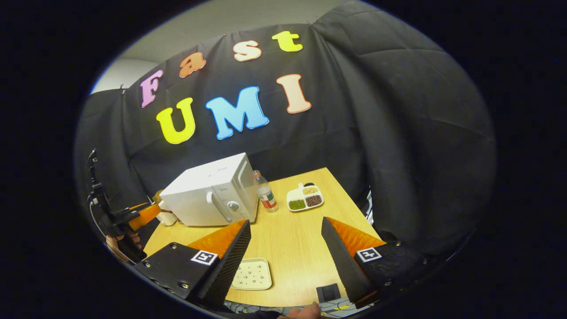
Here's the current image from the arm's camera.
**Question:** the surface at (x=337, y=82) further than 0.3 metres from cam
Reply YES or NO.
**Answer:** YES.

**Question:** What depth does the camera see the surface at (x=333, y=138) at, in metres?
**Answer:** Close to 0.792 metres.

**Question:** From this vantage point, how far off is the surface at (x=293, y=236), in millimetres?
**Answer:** 429 millimetres.

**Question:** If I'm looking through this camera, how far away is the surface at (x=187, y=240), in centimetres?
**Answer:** Maybe 45.4 centimetres.

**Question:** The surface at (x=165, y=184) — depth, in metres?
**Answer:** 0.787 metres or so.

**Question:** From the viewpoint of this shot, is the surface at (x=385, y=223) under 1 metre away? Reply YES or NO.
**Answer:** YES.

